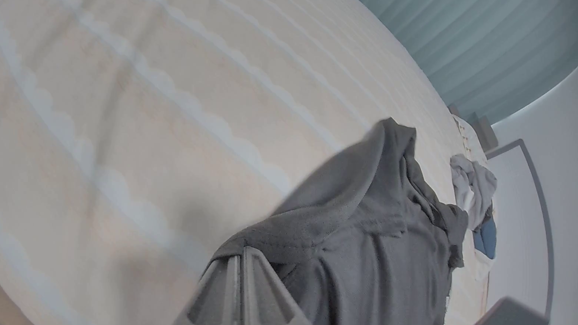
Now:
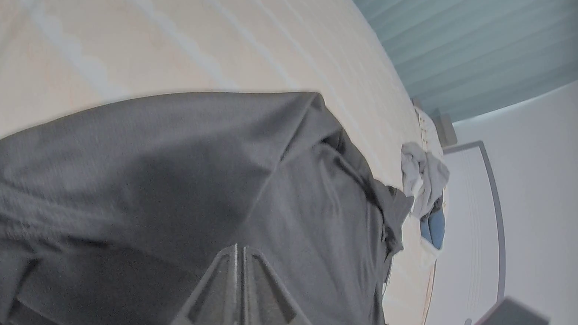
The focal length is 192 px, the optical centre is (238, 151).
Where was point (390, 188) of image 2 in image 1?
[452, 207]
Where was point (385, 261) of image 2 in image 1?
[447, 276]
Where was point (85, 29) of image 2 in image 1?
[198, 85]
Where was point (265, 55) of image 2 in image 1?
[339, 98]
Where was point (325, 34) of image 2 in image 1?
[372, 64]
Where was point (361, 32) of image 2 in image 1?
[395, 51]
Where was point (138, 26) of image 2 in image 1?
[243, 81]
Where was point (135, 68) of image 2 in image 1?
[252, 123]
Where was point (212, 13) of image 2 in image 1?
[292, 64]
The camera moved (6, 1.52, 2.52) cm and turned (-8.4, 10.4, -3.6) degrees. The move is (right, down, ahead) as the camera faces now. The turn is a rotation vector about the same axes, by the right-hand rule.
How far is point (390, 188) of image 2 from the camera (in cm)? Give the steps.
Match in image 1: (452, 207)
Lens distortion: too large to triangulate
Depth by eye ≈ 29.3 cm
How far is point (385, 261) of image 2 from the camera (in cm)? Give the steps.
Match in image 1: (447, 276)
Lens distortion: too large to triangulate
Depth by eye ≈ 27.8 cm
